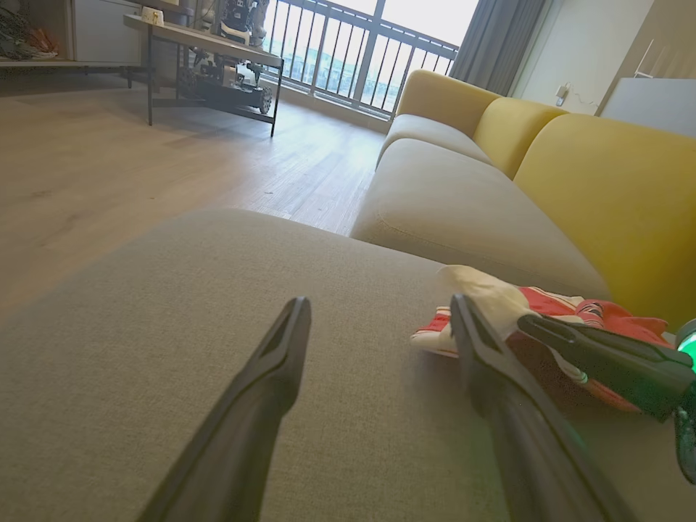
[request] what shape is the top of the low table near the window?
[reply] long and rectangular
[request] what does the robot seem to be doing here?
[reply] probably picking fabric off the sofa
[request] the depth at the surface at (502, 220)?
[reply] about 0.86 metres
[request] How far away does the yellow sofa at (639, 189) sit from the point where this was shot?
[reply] about 0.79 metres
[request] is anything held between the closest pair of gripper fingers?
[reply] no, the gap between them looks empty
[request] How far apart, point to point, are the yellow sofa at (639, 189) and the surface at (502, 220)?
[reply] about 0.33 metres
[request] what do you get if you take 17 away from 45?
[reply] taking 17 away from 45 leaves 28.
